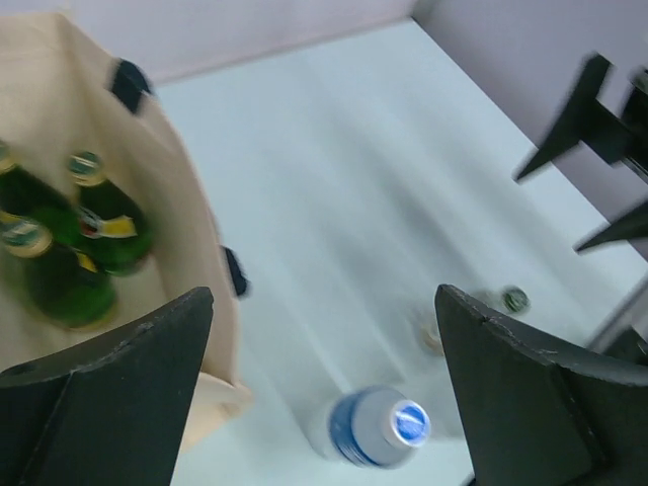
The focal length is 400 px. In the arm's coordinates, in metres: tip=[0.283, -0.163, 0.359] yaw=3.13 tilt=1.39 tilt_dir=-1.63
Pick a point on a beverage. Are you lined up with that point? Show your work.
Beverage: at (25, 196)
Where the gripper would land if it went straight down: (256, 406)
Offset right in the picture ≈ -0.229 m
Offset up in the picture ≈ 0.154 m
Picture right, in the arm's axes = (cos(yaw), sin(yaw)) = (cos(3.13), sin(3.13)) = (-1.000, 0.012)
Picture up, in the arm's axes = (-sin(yaw), cos(yaw)) = (-0.012, -1.000)
Move = offset right · picture right + offset up · picture up = -0.229 · (-1.000, 0.012) + 0.154 · (-0.012, -1.000) = (0.227, -0.157) m
Target = tip + move = (0.283, -0.163) + (0.227, -0.157) = (0.510, -0.320) m
Distance to move = √(0.227² + (-0.157)²) = 0.276 m
Lined up (within 0.02 m)? 0.276 ≥ 0.02, so no
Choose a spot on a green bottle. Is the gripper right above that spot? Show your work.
Green bottle: at (115, 228)
Where the gripper would land if it went straight down: (256, 406)
Offset right in the picture ≈ -0.157 m
Offset up in the picture ≈ 0.145 m
Picture right, in the arm's axes = (cos(yaw), sin(yaw)) = (cos(3.13), sin(3.13)) = (-1.000, 0.012)
Picture up, in the arm's axes = (-sin(yaw), cos(yaw)) = (-0.012, -1.000)
Move = offset right · picture right + offset up · picture up = -0.157 · (-1.000, 0.012) + 0.145 · (-0.012, -1.000) = (0.155, -0.147) m
Target = tip + move = (0.283, -0.163) + (0.155, -0.147) = (0.438, -0.310) m
Distance to move = √(0.155² + (-0.147)²) = 0.214 m
Lined up (within 0.02 m)? 0.214 ≥ 0.02, so no
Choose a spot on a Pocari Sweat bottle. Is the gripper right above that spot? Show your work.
Pocari Sweat bottle: at (372, 427)
Where the gripper would land if it went straight down: (256, 406)
Offset right in the picture ≈ 0.080 m
Offset up in the picture ≈ -0.033 m
Picture right, in the arm's axes = (cos(yaw), sin(yaw)) = (cos(3.13), sin(3.13)) = (-1.000, 0.012)
Picture up, in the arm's axes = (-sin(yaw), cos(yaw)) = (-0.012, -1.000)
Move = offset right · picture right + offset up · picture up = 0.080 · (-1.000, 0.012) + (-0.033) · (-0.012, -1.000) = (-0.080, 0.034) m
Target = tip + move = (0.283, -0.163) + (-0.080, 0.034) = (0.203, -0.129) m
Distance to move = √((-0.080)² + 0.034²) = 0.087 m
Lined up (within 0.02 m)? 0.087 ≥ 0.02, so no
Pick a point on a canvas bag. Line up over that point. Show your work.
Canvas bag: at (62, 83)
Where the gripper would land if it went straight down: (256, 406)
Offset right in the picture ≈ -0.201 m
Offset up in the picture ≈ 0.232 m
Picture right, in the arm's axes = (cos(yaw), sin(yaw)) = (cos(3.13), sin(3.13)) = (-1.000, 0.012)
Picture up, in the arm's axes = (-sin(yaw), cos(yaw)) = (-0.012, -1.000)
Move = offset right · picture right + offset up · picture up = -0.201 · (-1.000, 0.012) + 0.232 · (-0.012, -1.000) = (0.198, -0.234) m
Target = tip + move = (0.283, -0.163) + (0.198, -0.234) = (0.481, -0.397) m
Distance to move = √(0.198² + (-0.234)²) = 0.307 m
Lined up already (within 0.02 m)? 0.307 ≥ 0.02, so no
